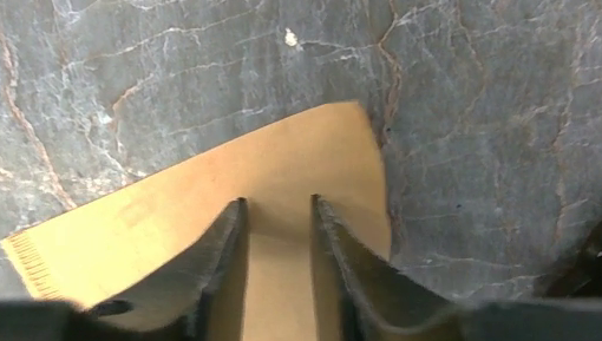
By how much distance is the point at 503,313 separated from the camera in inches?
1.35

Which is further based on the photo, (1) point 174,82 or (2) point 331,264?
(1) point 174,82

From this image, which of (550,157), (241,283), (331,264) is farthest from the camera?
(550,157)

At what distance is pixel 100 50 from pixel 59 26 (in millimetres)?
13

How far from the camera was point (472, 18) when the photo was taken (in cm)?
14.8

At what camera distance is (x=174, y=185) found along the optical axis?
15.0 centimetres

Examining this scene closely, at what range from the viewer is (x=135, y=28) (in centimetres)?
14.0

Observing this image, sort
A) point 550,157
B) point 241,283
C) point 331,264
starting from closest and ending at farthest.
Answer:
point 331,264, point 241,283, point 550,157

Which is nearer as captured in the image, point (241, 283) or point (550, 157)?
point (241, 283)

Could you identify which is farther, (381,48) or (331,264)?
(381,48)

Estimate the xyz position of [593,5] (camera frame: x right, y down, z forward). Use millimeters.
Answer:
(86, -49, 150)

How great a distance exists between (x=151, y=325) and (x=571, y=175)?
14.2cm

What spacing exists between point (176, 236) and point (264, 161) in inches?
1.38

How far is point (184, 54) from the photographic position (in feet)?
0.469

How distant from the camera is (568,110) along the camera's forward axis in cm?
15.6

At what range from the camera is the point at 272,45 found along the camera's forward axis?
0.145m

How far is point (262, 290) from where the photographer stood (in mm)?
158

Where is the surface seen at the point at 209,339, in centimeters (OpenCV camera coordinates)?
(-1.4, 2.6, 7.9)

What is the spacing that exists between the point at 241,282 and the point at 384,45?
78 mm

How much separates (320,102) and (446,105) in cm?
3.8

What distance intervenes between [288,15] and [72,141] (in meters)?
0.072

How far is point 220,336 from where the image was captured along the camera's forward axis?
92 mm

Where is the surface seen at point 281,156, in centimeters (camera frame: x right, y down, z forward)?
(-0.6, -0.4, 15.0)
